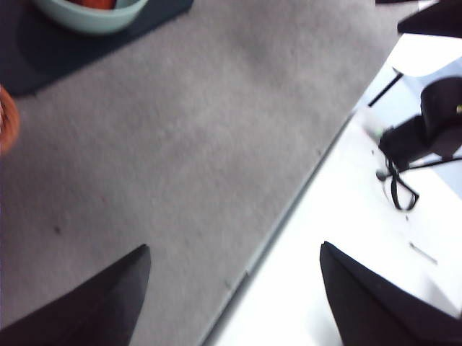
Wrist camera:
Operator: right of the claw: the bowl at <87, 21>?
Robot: No
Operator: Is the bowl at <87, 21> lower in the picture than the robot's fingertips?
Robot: No
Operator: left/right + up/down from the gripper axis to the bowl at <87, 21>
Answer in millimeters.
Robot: Left: 133 mm / up: 96 mm
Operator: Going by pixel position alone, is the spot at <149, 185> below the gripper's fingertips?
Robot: No
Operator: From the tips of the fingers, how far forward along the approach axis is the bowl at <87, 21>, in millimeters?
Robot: 218 mm
